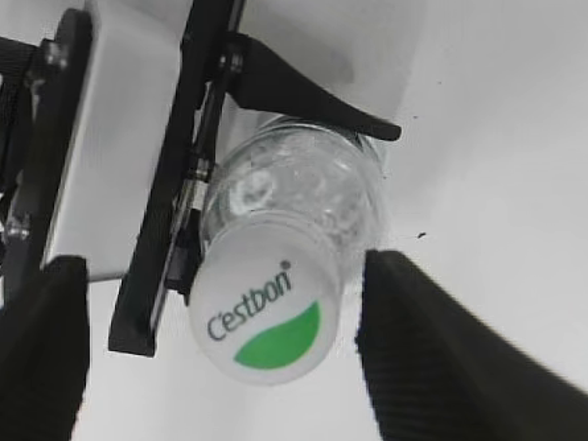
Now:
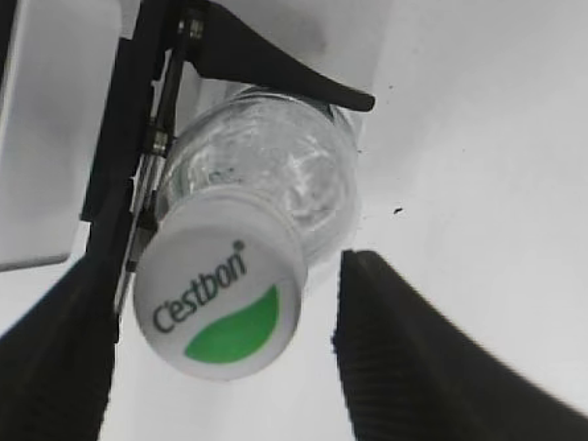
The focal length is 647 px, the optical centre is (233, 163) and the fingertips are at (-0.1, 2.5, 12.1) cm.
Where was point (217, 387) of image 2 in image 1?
[255, 396]
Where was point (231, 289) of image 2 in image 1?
[277, 303]
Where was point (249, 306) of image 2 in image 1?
[293, 319]
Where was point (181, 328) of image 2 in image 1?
[232, 336]
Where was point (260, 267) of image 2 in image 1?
[304, 284]
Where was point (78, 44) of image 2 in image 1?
[143, 84]
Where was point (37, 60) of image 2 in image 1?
[108, 97]
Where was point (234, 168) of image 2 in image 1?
[274, 194]
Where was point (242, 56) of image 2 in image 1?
[279, 89]
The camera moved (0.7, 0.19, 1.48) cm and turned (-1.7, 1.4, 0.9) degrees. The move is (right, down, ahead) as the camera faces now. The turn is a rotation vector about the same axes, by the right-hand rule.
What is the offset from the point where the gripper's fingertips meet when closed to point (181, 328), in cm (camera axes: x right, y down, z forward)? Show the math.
Same point in image 1: (232, 336)
Lens distortion: small
With the camera's turn undone = (232, 336) rotated by (1.7, -1.4, -0.9) degrees = (219, 316)
Shift in x = 219 - 181 = 38 px
Pixels from centre = 219 - 233 = -14 px
Depth = (focal length × move right - pixels from centre × move ahead) / shift = (647 × 0.7 - (-14) × 1.48) / 38 = (452.9 - (-20.72)) / 38 = 473.62 / 38 = 12.5 cm
Right of the camera = (x - centre x) × depth / focal length = (181 - 233) × 12.5 / 647 = -1.0 cm
Down from the camera = (y - centre y) × depth / focal length = (328 - 163) × 12.5 / 647 = 3.2 cm
From the fingertips = (right, down, depth) - fingertips = (-1.0, 3.2, 12.5) - (-0.1, 2.5, 12.1) = (-0.9, 0.7, 0.4) cm
Would the fingertips close on that exact spot? yes
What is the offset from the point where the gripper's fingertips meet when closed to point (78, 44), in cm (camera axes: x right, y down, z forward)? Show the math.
Same point in image 1: (143, 84)
Lens distortion: small
With the camera's turn undone = (143, 84) rotated by (1.7, -1.4, -0.9) degrees = (125, 66)
Shift in x = 125 - 78 = 47 px
Pixels from centre = 125 - 233 = -108 px
Depth = (focal length × move right - pixels from centre × move ahead) / shift = (647 × 0.7 - (-108) × 1.48) / 47 = (452.9 - (-159.84)) / 47 = 612.74 / 47 = 13.0 cm
Right of the camera = (x - centre x) × depth / focal length = (78 - 233) × 13.0 / 647 = -3.1 cm
Down from the camera = (y - centre y) × depth / focal length = (44 - 163) × 13.0 / 647 = -2.4 cm
From the fingertips = (right, down, depth) - fingertips = (-3.1, -2.4, 13.0) - (-0.1, 2.5, 12.1) = (-3.0, -4.9, 0.9) cm
Would the fingertips close on that exact spot? no
